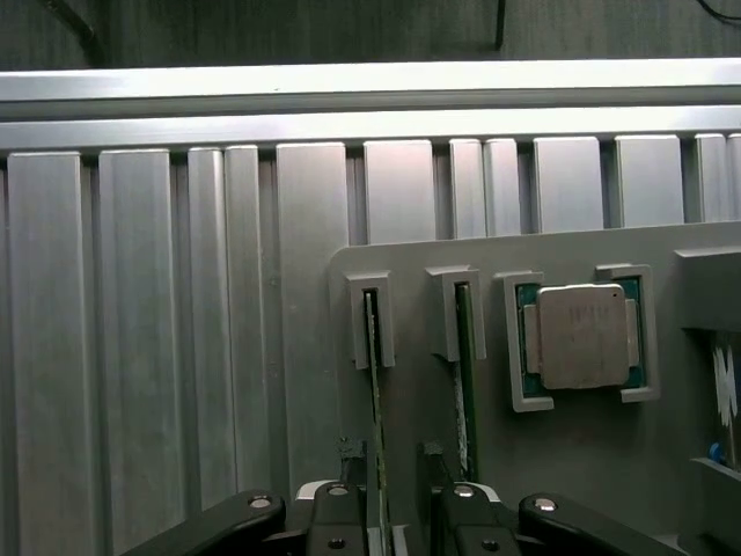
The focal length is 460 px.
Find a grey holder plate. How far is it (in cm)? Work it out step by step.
Pixel: (614, 454)
Edges: (340, 401), (712, 376)
Size in pixels = sqrt((712 - 340)**2 + (401 - 376)**2) = 373 px
Real size ~ 17.1 cm
Distance = focal length * real size / size in pixels = 460 * 17.1 / 373 = 21.1 cm
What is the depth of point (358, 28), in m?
1.06
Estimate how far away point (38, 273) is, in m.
0.20
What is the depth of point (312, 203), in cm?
20.7
